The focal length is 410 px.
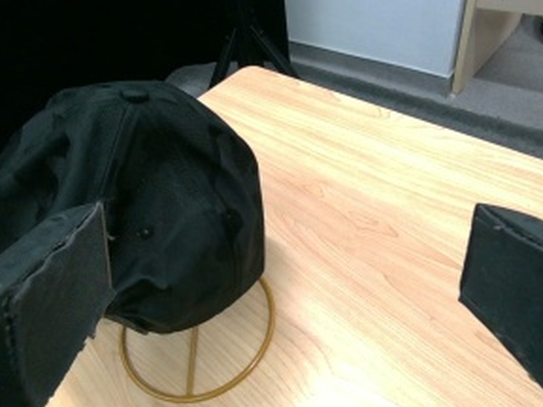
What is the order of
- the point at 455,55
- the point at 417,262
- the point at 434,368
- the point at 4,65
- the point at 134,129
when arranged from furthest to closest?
the point at 455,55, the point at 4,65, the point at 417,262, the point at 434,368, the point at 134,129

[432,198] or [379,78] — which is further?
[379,78]

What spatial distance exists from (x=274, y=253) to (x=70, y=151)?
0.899ft

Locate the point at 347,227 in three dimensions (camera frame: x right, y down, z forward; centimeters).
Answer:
(8.4, 2.6, 46.0)

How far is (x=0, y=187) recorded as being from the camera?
22.3 cm

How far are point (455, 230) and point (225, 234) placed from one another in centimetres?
29.1

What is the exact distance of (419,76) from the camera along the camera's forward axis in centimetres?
156.0

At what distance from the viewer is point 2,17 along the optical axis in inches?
45.94

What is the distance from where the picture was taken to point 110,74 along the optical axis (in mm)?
1512

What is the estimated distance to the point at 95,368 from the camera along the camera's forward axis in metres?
0.388

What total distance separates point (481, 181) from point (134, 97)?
0.404 metres

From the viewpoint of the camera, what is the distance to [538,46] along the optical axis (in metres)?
1.639

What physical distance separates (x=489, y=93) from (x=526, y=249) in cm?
164.4

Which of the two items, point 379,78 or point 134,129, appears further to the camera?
point 379,78

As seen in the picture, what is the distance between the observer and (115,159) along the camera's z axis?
21.5 cm

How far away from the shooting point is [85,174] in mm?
208

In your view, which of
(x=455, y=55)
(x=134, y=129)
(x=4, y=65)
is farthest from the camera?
(x=455, y=55)

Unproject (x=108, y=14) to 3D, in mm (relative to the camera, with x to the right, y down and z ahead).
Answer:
(-579, -672, 1403)

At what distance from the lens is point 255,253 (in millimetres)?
277

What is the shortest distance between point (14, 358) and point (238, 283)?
0.214 meters

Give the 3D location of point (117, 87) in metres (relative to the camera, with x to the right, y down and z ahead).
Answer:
(-0.090, -0.068, 0.234)

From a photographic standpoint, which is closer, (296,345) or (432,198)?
(296,345)

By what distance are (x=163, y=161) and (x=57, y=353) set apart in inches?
6.82
